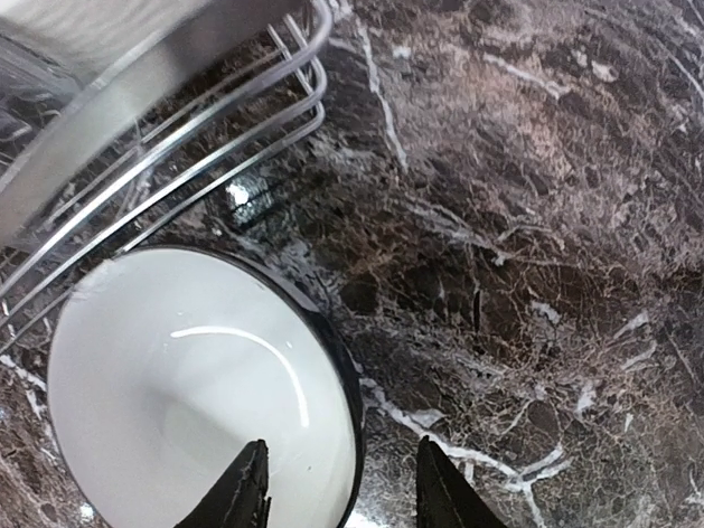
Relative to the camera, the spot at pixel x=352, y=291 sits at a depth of 16 centimeters.
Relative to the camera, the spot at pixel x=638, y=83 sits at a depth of 15 centimeters.
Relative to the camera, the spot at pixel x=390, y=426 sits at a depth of 15 centimeters.
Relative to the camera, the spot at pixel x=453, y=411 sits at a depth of 15 centimeters.
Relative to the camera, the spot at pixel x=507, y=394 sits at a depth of 15 centimeters.
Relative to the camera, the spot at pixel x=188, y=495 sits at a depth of 12 centimeters.
